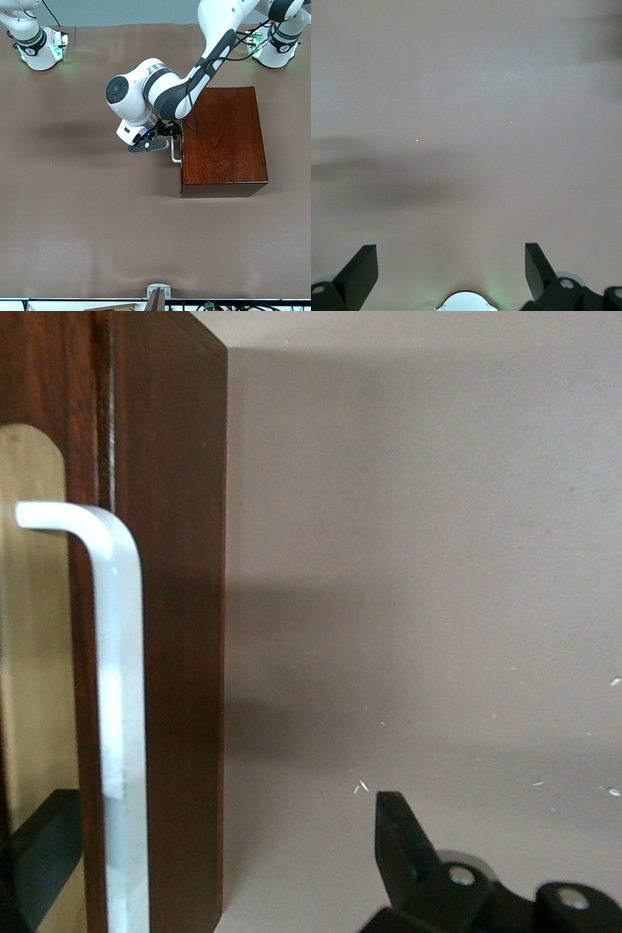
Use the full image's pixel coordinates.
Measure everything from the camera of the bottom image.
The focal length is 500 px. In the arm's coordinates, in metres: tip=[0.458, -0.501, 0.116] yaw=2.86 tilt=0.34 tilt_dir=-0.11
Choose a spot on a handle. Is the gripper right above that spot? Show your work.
Handle: at (117, 686)
Going straight down, the gripper lands at: (316, 705)
Offset right in the image: about -0.019 m
Offset up in the image: about 0.051 m
Image right, in the arm's axes = (cos(yaw), sin(yaw)) = (cos(2.86), sin(2.86)) = (-0.961, 0.278)
Image up, in the arm's axes = (-sin(yaw), cos(yaw)) = (-0.278, -0.961)
Move = offset right * image right + offset up * image up = -0.019 * (-0.961, 0.278) + 0.051 * (-0.278, -0.961) = (0.004, -0.054) m
New position = tip + move = (0.458, -0.501) + (0.004, -0.054) = (0.462, -0.555) m
Length of the move = sqrt(0.004^2 + (-0.054)^2) = 0.054 m
Lined up (within 0.02 m)? 0.054 >= 0.02, so no
